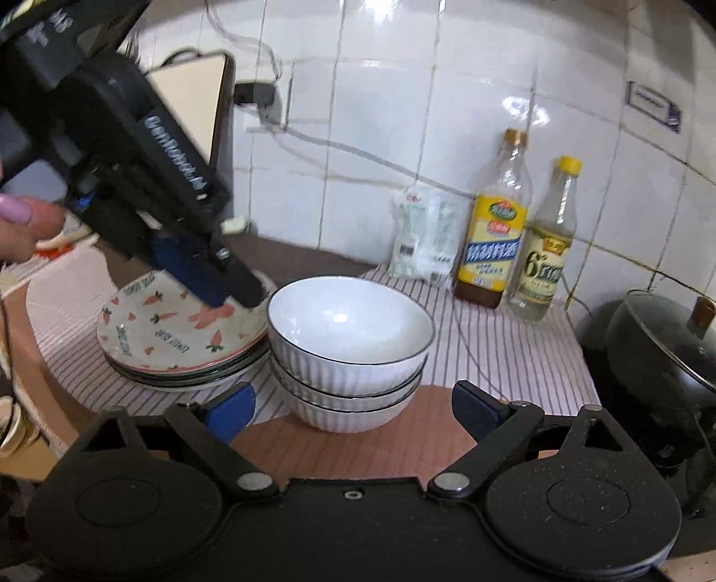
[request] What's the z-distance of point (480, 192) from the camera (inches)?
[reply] 16.7
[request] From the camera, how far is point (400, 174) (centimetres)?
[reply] 48.9
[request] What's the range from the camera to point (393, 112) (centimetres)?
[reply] 44.8
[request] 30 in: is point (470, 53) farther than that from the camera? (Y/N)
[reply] N
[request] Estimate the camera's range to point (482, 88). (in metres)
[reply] 0.395
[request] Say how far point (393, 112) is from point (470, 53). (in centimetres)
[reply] 16.5
